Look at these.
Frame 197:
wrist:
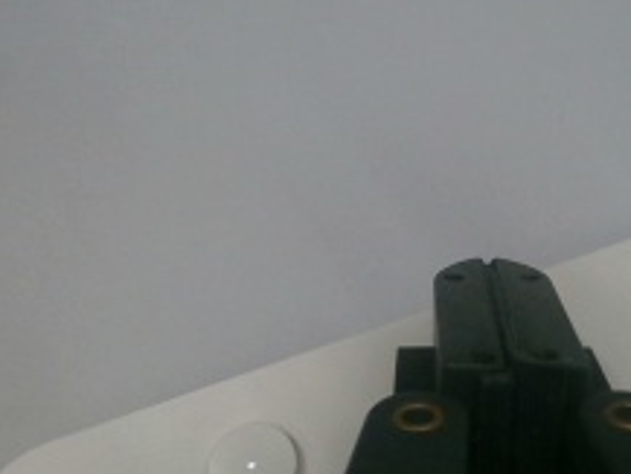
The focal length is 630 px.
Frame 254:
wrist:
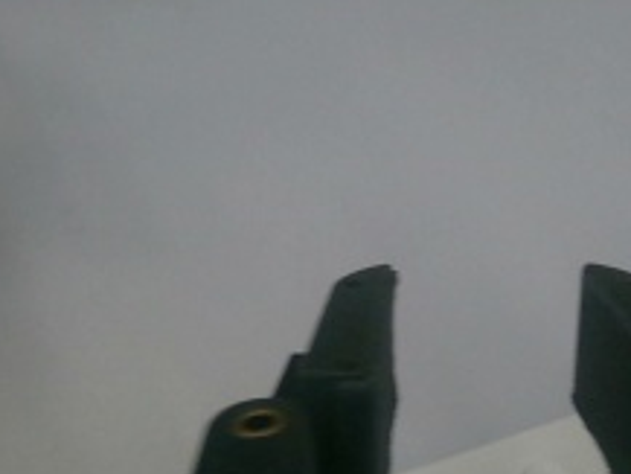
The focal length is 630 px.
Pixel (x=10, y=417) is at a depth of 22 cm.
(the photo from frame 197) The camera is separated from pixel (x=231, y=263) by 16 cm.
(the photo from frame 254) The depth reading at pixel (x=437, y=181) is 27 cm.
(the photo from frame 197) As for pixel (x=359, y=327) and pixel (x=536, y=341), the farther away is pixel (x=359, y=327).
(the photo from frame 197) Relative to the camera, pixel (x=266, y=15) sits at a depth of 21 cm.
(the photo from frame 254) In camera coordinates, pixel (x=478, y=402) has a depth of 20 cm.
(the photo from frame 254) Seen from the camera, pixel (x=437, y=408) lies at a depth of 20 cm.
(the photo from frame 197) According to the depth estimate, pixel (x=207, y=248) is 17 cm from the camera.
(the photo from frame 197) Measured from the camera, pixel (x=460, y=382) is 7 cm away.
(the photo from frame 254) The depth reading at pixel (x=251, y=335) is 23 cm.
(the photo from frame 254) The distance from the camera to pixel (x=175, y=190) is 28 cm.
